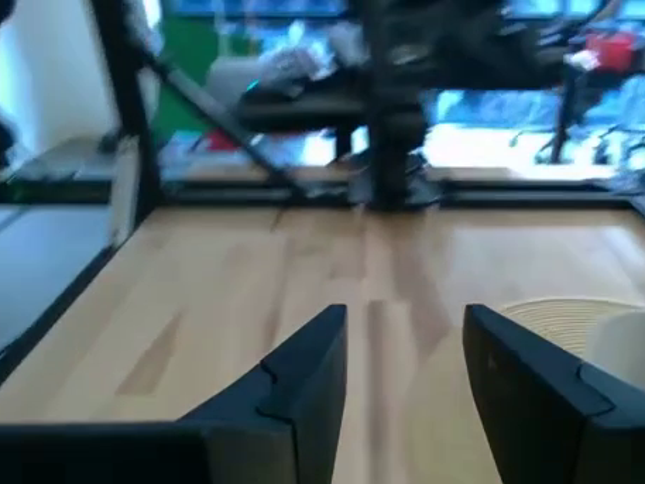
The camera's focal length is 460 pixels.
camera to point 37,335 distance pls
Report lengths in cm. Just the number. 47.2
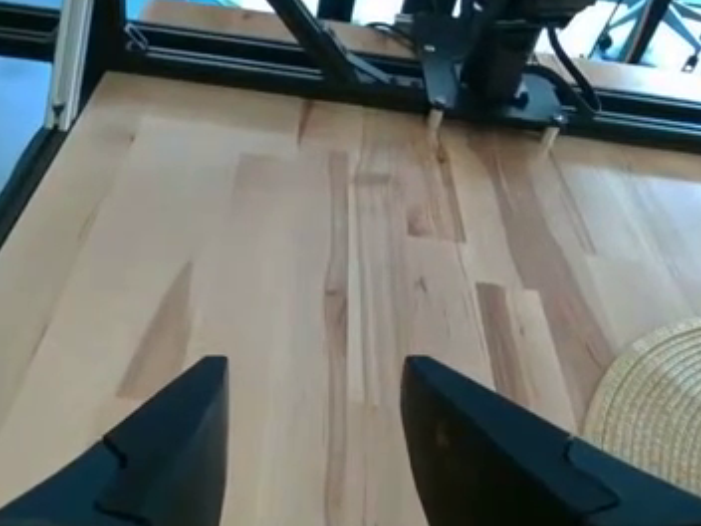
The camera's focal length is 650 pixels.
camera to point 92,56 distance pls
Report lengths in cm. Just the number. 55.4
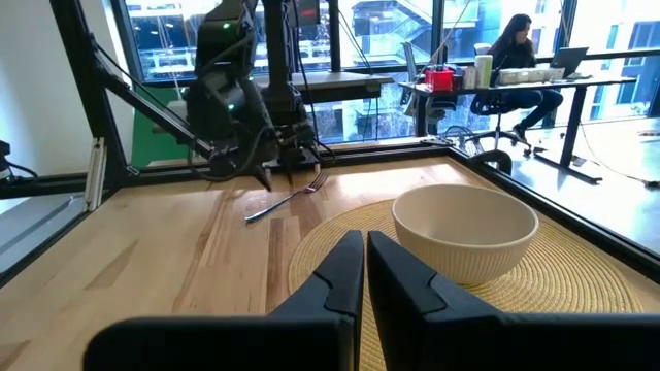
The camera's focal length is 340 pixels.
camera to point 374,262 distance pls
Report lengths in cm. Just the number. 9.0
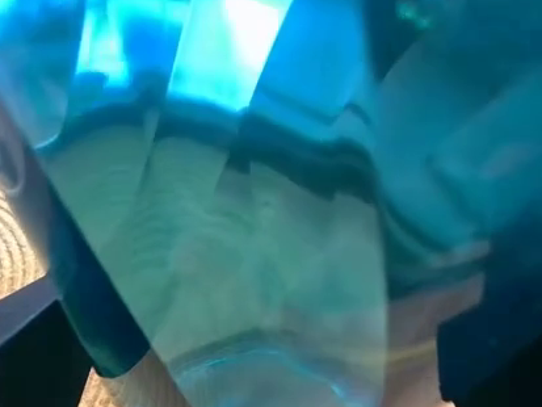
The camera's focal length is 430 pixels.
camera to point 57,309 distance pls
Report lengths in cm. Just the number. 7.4
